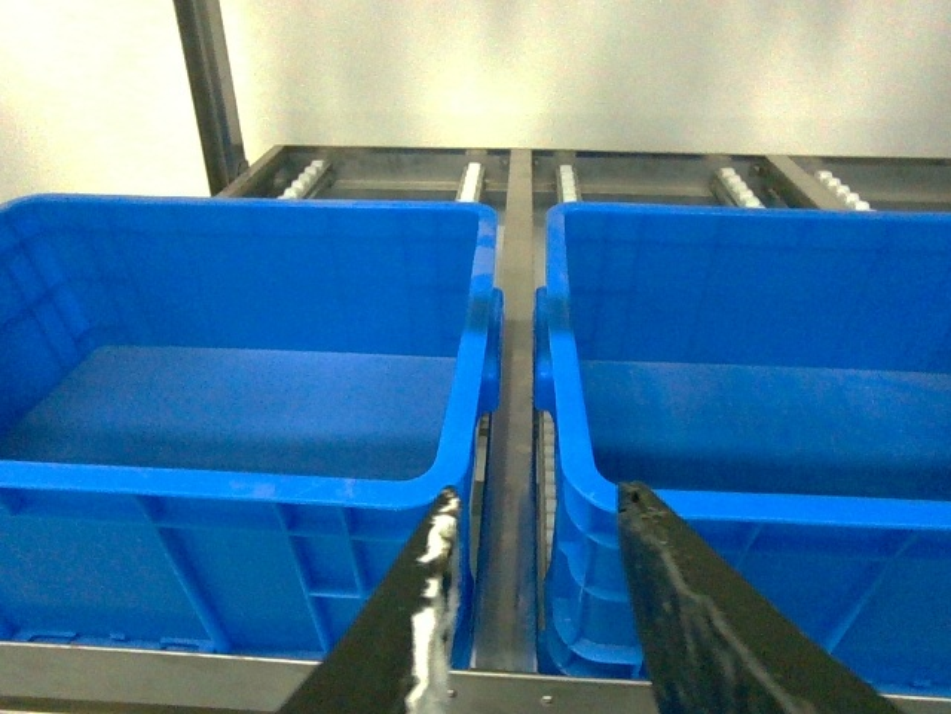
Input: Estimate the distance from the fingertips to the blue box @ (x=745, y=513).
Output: 6.8 inches
